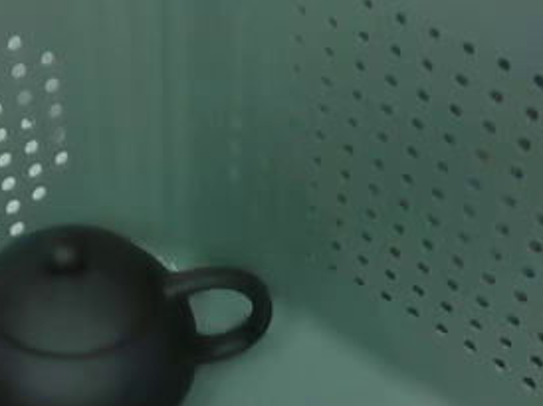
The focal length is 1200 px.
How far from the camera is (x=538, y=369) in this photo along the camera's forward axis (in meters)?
0.361

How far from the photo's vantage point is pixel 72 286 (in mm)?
367

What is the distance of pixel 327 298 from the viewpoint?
407 mm

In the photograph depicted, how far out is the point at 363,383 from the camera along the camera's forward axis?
410 millimetres

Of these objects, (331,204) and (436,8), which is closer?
(436,8)

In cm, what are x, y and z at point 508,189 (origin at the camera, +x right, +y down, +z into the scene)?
(6.3, -0.4, 32.8)

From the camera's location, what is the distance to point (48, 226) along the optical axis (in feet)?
1.315

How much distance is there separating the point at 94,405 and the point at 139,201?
88mm

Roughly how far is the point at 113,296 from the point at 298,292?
0.244 ft

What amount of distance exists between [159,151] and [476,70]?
0.132 metres

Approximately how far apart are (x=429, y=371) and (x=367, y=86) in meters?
0.107

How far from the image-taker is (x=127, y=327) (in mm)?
366

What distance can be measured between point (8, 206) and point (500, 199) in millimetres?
160

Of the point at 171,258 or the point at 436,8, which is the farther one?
the point at 171,258

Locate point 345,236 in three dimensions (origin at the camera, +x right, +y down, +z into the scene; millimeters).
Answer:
(23, 11, 382)

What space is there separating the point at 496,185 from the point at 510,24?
0.051m

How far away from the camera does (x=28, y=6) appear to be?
345mm

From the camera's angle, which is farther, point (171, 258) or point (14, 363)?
point (171, 258)

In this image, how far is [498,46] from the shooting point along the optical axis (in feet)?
0.992

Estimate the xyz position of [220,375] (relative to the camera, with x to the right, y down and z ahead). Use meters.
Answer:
(-0.017, 0.059, 0.410)

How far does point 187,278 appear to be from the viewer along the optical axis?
390 millimetres
